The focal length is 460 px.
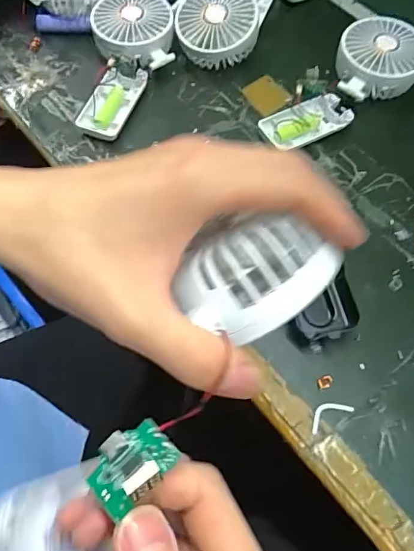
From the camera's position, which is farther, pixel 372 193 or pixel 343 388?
pixel 372 193

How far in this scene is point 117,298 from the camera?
0.163 metres

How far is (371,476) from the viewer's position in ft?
1.119

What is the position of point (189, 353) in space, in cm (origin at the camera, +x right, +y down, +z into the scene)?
(-0.6, 2.8, 16.5)

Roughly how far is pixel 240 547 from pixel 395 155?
0.398m

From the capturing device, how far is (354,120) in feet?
1.507

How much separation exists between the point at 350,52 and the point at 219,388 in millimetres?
418

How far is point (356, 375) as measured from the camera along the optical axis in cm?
36.9

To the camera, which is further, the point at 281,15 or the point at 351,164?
the point at 281,15

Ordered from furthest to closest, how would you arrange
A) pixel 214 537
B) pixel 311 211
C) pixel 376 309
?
1. pixel 376 309
2. pixel 311 211
3. pixel 214 537

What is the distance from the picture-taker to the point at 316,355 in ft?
1.230

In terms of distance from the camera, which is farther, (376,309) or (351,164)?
(351,164)

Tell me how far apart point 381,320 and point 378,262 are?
0.053m

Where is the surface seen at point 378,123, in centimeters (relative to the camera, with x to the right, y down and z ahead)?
(17.4, -15.6, 47.1)

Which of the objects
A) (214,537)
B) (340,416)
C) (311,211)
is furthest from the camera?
(340,416)

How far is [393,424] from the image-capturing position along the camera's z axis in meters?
0.360

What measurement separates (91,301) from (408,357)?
0.296 meters

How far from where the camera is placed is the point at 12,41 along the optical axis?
1.662ft

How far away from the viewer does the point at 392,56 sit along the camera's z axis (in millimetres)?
456

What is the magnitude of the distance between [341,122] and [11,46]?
0.377 metres

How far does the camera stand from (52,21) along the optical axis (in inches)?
19.86

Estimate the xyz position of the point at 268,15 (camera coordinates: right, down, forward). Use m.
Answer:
(0.071, -0.301, 0.524)
